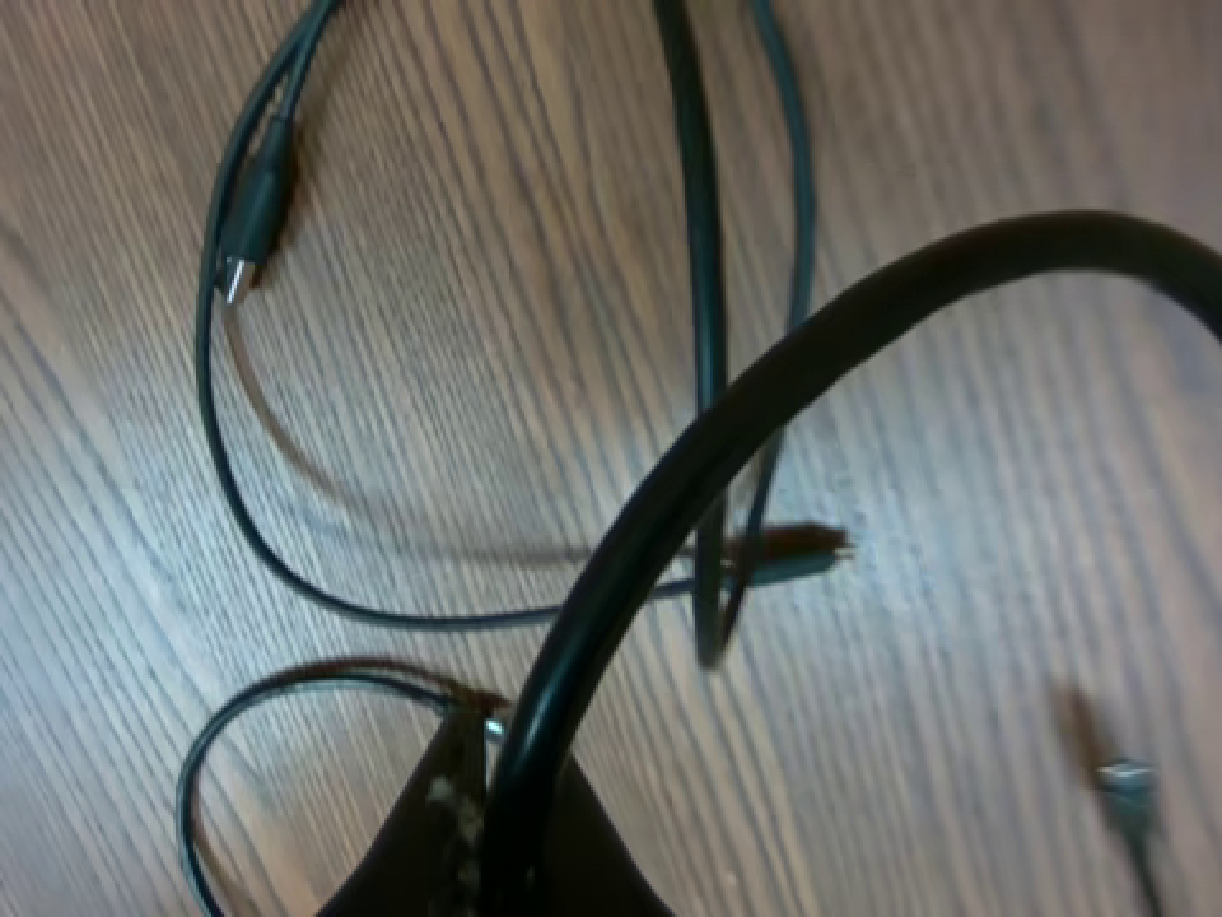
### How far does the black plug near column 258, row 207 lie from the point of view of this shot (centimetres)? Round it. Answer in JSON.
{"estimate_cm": 22}

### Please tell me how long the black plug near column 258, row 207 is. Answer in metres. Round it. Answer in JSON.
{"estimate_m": 0.05}

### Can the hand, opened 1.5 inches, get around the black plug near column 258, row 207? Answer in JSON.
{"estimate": true}

